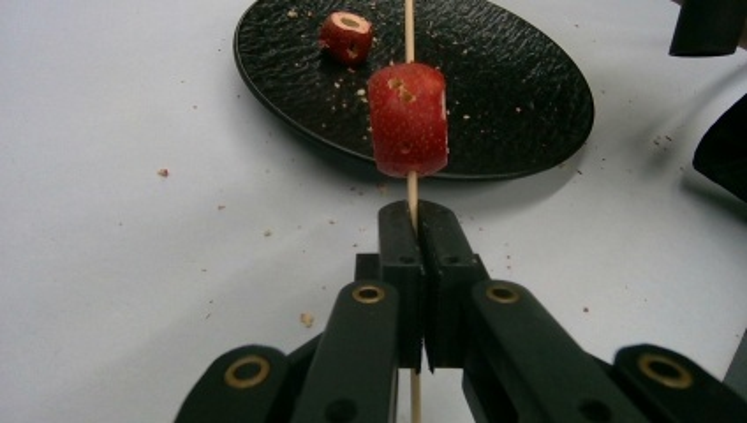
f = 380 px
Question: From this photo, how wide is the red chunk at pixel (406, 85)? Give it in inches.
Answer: Roughly 0.7 in.

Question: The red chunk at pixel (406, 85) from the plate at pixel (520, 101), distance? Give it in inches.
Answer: It comes to 6.7 in.

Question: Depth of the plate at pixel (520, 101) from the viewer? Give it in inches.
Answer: The camera is 9.0 in from the plate at pixel (520, 101).

